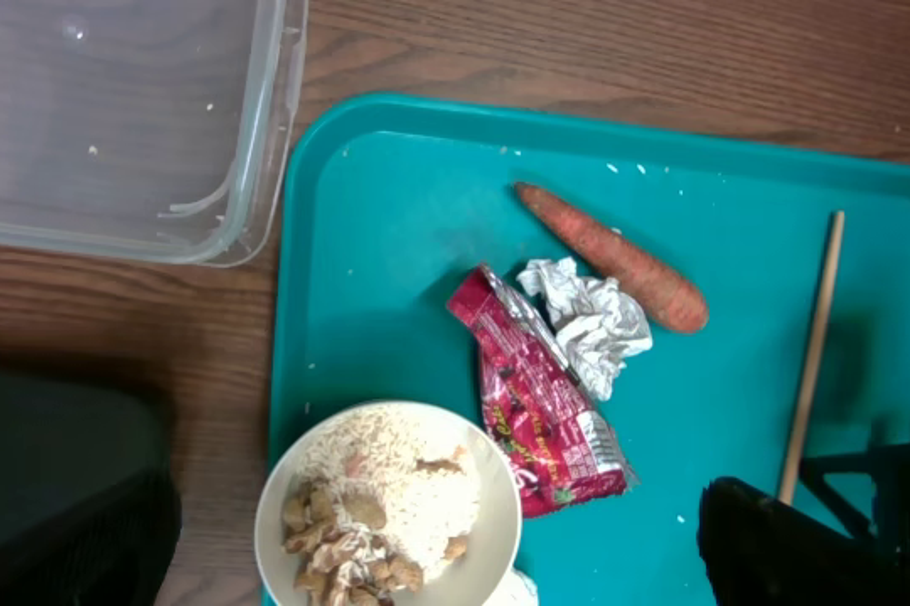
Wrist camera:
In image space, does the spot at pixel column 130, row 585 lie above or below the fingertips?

below

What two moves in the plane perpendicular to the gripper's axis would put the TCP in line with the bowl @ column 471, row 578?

right: 15 mm, down: 163 mm

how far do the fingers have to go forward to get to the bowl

109 mm

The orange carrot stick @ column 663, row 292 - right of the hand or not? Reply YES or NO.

YES

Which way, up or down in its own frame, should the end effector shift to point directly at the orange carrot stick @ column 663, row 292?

down

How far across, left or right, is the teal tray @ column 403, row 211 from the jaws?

left: 19 mm

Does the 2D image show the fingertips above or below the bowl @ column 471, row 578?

above

